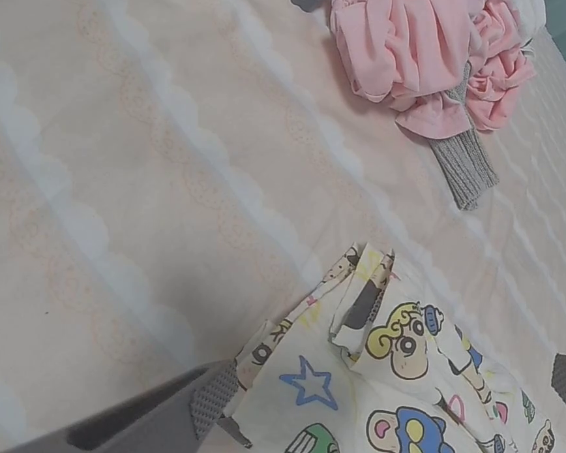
**Where along the depth axis is the surface at (232,272), counting from the camera? A rough figure will do.**
Depth: 18 cm.

**Between the surface at (509,197) and the surface at (325,270), which is nearer the lens?**
The surface at (325,270) is nearer.

**Distance from the surface at (520,197) to the surface at (232,272)? A rough figure will do.**
It's about 35 cm.

**i need the depth for the surface at (520,197)
A rough figure will do.**
The camera is 34 cm from the surface at (520,197).

**distance camera the surface at (494,380)
A rough figure will do.**
Looks like 22 cm.

**What's the as-the-crow-flies distance from the surface at (483,14) to the surface at (494,380)? A rough figure will do.**
Close to 32 cm.

